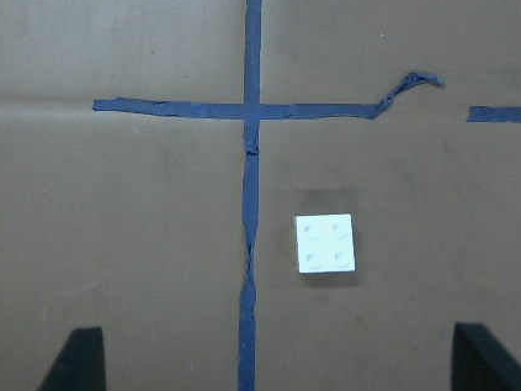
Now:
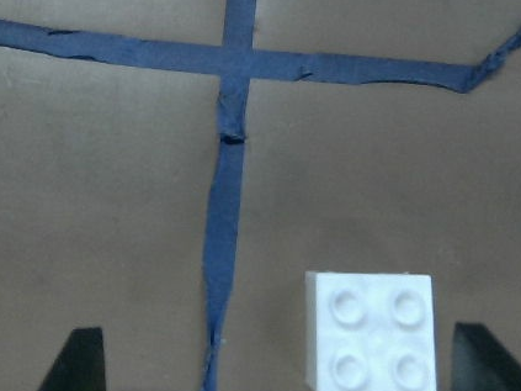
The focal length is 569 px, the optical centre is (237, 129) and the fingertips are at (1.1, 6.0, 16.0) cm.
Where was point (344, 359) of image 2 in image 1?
[310, 254]
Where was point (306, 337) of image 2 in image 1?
[295, 247]
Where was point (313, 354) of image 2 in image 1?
[297, 254]
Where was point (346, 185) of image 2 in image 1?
[312, 172]
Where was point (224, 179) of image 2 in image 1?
[249, 173]
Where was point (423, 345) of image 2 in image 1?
[347, 247]
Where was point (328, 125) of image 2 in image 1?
[301, 141]
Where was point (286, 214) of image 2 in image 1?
[282, 189]
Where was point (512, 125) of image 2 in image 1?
[398, 135]
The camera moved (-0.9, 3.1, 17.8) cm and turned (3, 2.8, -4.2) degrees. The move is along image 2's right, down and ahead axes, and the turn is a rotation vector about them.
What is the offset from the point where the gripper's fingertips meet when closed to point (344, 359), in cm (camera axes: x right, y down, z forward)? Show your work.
Match in image 1: (310, 254)
Lens distortion: small
Without the rotation = (310, 254) rotated by (-3, -2.8, 4.2) degrees = (272, 289)
Shift in x = 272 - 344 = -72 px
Pixels from centre = 272 - 237 = 35 px
Depth = (focal length * move right - pixels from centre * move ahead) / shift = (569 * (-0.9) - 35 * 17.8) / (-72) = (-512.1 - 623) / (-72) = -1135.1 / (-72) = 15.8 cm
Right of the camera = (x - centre x) * depth / focal length = (344 - 237) * 15.8 / 569 = 3.0 cm
Down from the camera = (y - centre y) * depth / focal length = (359 - 129) * 15.8 / 569 = 6.4 cm
Offset = (right, down, depth) - fingertips = (3.0, 6.4, 15.8) - (1.1, 6.0, 16.0) = (1.9, 0.4, -0.2) cm
Between the fingers? yes
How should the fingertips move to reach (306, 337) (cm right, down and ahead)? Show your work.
Match in image 1: (295, 247)
Lens distortion: small
Without the rotation = (295, 247) rotated by (-3, -2.8, 4.2) degrees = (258, 281)
Shift in y = 281 - 337 = -56 px
Pixels from centre = 281 - 129 = 152 px
Depth = (focal length * move down - pixels from centre * move ahead) / shift = (569 * 3.1 - 152 * 17.8) / (-56) = (1763.9 - 2705.6) / (-56) = -941.7 / (-56) = 16.8 cm
Right of the camera = (x - centre x) * depth / focal length = (306 - 237) * 16.8 / 569 = 2.0 cm
Down from the camera = (y - centre y) * depth / focal length = (337 - 129) * 16.8 / 569 = 6.1 cm
Offset = (right, down, depth) - fingertips = (2.0, 6.1, 16.8) - (1.1, 6.0, 16.0) = (0.9, 0.1, 0.8) cm
Between the fingers? maybe
